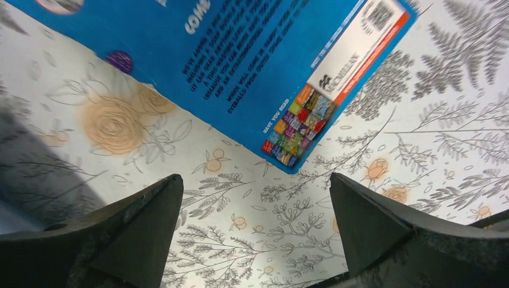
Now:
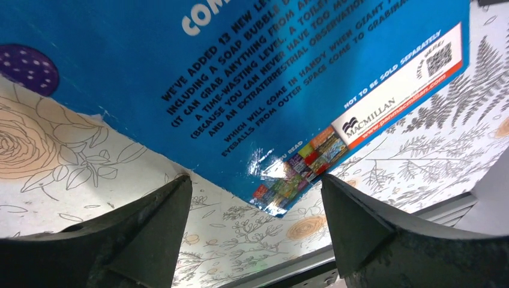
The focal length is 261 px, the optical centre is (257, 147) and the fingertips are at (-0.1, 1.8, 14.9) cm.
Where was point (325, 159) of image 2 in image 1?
[317, 116]
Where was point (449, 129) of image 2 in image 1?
[474, 91]
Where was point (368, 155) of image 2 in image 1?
[384, 127]
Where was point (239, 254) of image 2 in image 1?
[290, 249]
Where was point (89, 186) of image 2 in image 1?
[159, 161]
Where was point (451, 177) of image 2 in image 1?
out of view
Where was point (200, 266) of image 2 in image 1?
[255, 260]
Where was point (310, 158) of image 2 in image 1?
[301, 115]
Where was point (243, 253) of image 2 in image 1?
[294, 249]
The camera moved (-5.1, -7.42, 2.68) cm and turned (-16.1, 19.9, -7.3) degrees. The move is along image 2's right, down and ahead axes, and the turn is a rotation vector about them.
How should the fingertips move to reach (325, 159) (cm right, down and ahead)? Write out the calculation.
Match in image 1: (317, 116)
Lens distortion: small
Corrected for the turn = (317, 116) rotated by (16.1, -19.9, 7.3) degrees = (234, 41)
Disparity in y = 41 - 159 = -118 px
Pixels from centre = 41 - 147 = -106 px
Depth = (focal length * move down - pixels from centre * move ahead) / disparity = (261 * (-7.42) - (-106) * 2.68) / (-118) = (-1936.62 - (-284.08)) / (-118) = -1652.54 / (-118) = 14.0 cm
Right of the camera = (x - centre x) * depth / focal length = (325 - 257) * 14.0 / 261 = 3.6 cm
Down from the camera = (y - centre y) * depth / focal length = (159 - 147) * 14.0 / 261 = 0.6 cm
Offset = (right, down, depth) - fingertips = (3.6, 0.6, 14.0) - (-0.1, 1.8, 14.9) = (3.7, -1.2, -0.9) cm
Would the fingertips close on that exact spot? maybe
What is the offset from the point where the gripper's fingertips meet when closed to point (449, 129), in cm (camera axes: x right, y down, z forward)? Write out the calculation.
Match in image 1: (474, 91)
Lens distortion: small
Corrected for the turn = (474, 91) rotated by (16.1, -19.9, 7.3) degrees = (370, 48)
Disparity in y = 48 - 129 = -81 px
Pixels from centre = 48 - 147 = -99 px
Depth = (focal length * move down - pixels from centre * move ahead) / disparity = (261 * (-7.42) - (-99) * 2.68) / (-81) = (-1936.62 - (-265.32)) / (-81) = -1671.3 / (-81) = 20.6 cm
Right of the camera ≈ 15.4 cm
Down from the camera ≈ -1.4 cm
Offset = (right, down, depth) - fingertips = (15.4, -1.4, 20.6) - (-0.1, 1.8, 14.9) = (15.5, -3.2, 5.7) cm
Would the fingertips close on that exact spot? no
